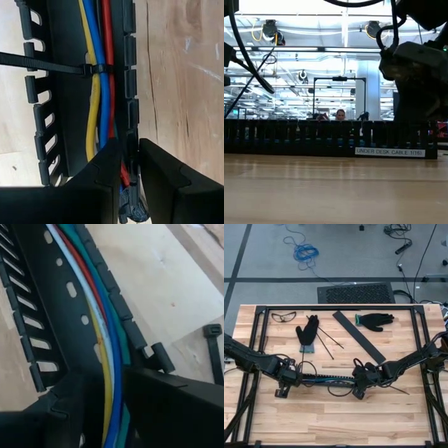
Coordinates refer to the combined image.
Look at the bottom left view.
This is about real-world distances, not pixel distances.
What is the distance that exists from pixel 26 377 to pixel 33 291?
0.05 meters

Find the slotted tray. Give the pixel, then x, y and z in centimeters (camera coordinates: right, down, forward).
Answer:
(47, 305), at (-4.0, -1.9, 12.0)

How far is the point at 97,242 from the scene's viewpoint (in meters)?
0.12

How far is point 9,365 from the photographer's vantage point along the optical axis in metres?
0.11

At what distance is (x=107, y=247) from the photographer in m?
0.12

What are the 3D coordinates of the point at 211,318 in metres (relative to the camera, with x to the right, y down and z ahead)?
(0.050, -0.009, 0.110)

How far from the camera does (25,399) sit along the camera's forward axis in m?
0.11

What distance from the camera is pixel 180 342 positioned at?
10.9cm

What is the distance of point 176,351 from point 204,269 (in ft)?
0.15

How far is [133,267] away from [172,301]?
28mm

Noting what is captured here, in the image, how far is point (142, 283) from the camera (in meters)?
0.12

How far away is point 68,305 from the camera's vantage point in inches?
4.66

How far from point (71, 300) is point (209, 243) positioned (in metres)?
0.08

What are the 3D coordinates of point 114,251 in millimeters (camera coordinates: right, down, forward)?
(1, -49, 119)

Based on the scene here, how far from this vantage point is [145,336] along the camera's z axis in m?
0.11
